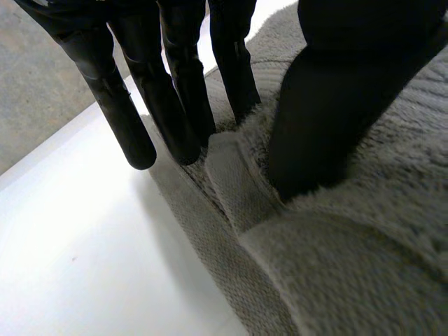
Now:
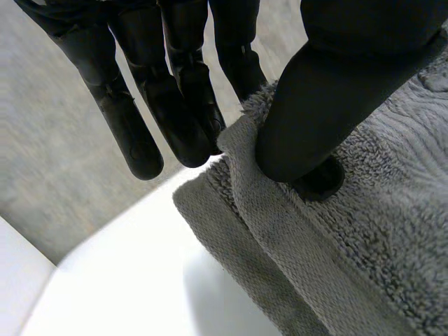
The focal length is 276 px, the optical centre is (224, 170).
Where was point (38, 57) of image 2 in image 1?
out of view
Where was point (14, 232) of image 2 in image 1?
out of view
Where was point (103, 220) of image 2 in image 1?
[16, 155]
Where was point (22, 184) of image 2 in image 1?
out of view
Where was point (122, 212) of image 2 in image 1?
[37, 146]
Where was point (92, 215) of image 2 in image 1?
[1, 150]
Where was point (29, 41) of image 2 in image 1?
out of view
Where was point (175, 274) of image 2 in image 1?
[72, 177]
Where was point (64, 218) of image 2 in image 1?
out of view
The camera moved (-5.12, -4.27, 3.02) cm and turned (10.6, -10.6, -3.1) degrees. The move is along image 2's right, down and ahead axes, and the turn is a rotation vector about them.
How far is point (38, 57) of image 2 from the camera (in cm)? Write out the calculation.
Match in image 1: out of view, so can't triangulate
Depth ≈ 44.6 cm
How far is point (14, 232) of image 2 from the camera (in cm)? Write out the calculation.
Match in image 1: out of view, so can't triangulate
Depth ≈ 46.6 cm
